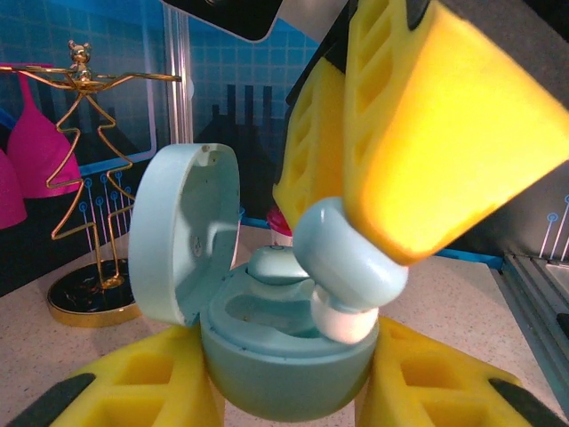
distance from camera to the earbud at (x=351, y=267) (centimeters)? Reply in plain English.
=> By my estimate, the earbud at (x=351, y=267) is 5.5 cm from the camera.
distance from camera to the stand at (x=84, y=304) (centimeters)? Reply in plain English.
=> By my estimate, the stand at (x=84, y=304) is 44.5 cm from the camera.
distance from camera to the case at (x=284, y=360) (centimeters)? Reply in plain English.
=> By my estimate, the case at (x=284, y=360) is 6.0 cm from the camera.
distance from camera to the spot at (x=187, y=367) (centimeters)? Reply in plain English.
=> By my estimate, the spot at (x=187, y=367) is 6.5 cm from the camera.
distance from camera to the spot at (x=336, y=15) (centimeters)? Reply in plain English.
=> By my estimate, the spot at (x=336, y=15) is 12.4 cm from the camera.
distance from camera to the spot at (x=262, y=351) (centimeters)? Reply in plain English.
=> By my estimate, the spot at (x=262, y=351) is 6.1 cm from the camera.
